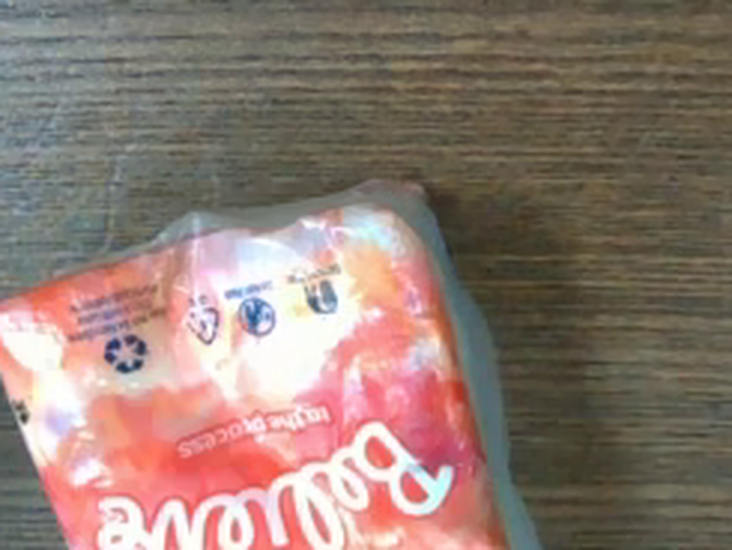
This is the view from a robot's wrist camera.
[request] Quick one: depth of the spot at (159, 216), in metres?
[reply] 0.139 metres
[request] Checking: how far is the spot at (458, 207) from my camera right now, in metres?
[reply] 0.131 metres
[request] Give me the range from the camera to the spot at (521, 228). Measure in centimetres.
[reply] 13.0 centimetres
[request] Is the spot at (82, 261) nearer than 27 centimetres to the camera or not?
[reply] yes
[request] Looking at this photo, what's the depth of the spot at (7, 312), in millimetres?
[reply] 118 millimetres
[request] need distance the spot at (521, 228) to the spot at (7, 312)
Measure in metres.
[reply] 0.065 metres
